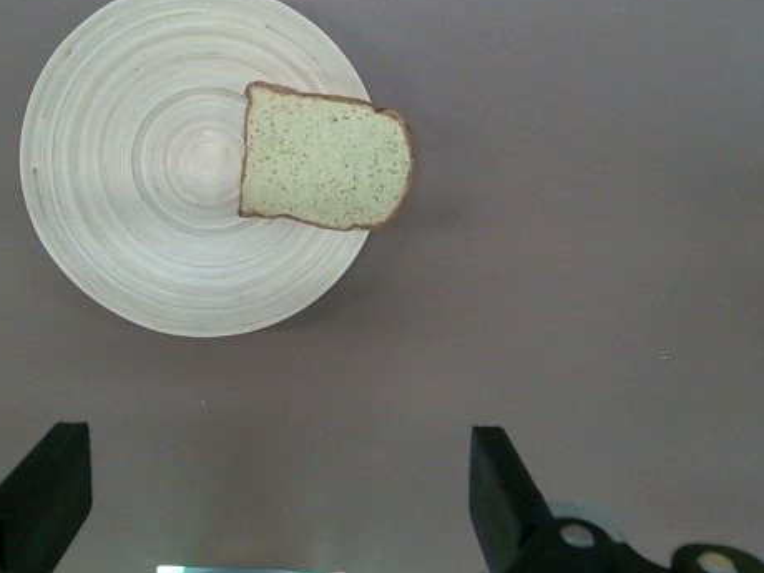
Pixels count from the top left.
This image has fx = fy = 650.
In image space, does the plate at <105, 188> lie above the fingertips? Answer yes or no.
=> Yes.
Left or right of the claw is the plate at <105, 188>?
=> Looks like left.
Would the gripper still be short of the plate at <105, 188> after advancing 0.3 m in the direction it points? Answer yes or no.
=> yes
